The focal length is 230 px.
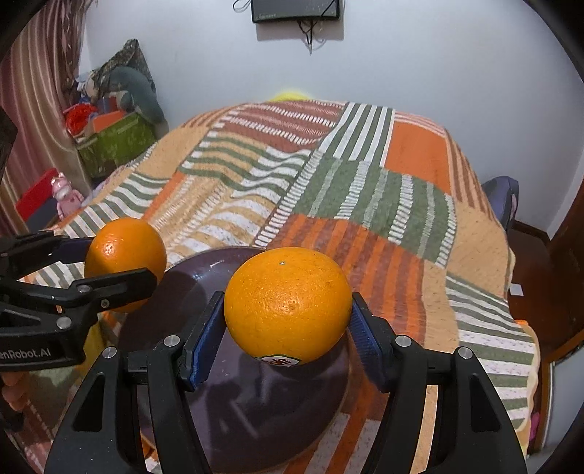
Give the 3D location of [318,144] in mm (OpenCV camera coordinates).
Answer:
(53, -154, 332)

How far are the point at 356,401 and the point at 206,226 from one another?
0.227 meters

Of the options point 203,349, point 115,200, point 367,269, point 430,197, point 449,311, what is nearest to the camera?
point 203,349

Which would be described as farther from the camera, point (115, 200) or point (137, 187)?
point (137, 187)

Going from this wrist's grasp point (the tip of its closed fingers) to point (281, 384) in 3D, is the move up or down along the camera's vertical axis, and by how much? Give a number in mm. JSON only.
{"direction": "down", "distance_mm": 63}

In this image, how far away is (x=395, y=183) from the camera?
26.2 cm

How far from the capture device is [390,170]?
0.283 meters

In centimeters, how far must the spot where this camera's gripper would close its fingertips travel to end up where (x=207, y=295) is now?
8.9

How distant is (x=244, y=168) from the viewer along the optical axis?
1.025 ft

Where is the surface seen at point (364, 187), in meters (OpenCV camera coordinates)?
(0.098, -0.068, 0.265)

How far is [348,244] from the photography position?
22.2 centimetres

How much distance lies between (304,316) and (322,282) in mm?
17

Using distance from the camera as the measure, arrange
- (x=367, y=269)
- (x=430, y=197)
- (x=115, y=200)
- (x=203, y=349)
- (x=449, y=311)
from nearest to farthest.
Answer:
(x=203, y=349) → (x=449, y=311) → (x=367, y=269) → (x=430, y=197) → (x=115, y=200)

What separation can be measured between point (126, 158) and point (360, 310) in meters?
1.537

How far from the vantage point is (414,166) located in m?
0.288

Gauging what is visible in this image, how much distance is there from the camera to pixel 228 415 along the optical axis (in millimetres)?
118

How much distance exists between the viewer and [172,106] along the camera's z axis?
1.130m

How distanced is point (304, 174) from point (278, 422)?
27.8cm

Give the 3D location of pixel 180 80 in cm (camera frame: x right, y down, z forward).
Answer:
(-63.2, -97.2, 98.6)

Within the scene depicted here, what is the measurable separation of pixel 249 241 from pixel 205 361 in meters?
0.174

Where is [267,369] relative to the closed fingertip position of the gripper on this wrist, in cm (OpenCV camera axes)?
(-1.4, 5.6, 1.5)

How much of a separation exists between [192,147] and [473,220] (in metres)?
0.456

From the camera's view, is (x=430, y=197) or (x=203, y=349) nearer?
(x=203, y=349)

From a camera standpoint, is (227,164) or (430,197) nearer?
(430,197)

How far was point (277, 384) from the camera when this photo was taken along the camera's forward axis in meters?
0.135

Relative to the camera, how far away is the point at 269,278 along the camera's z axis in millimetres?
97

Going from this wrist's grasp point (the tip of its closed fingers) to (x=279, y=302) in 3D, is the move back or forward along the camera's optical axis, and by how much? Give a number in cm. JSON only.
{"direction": "back", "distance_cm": 4.0}
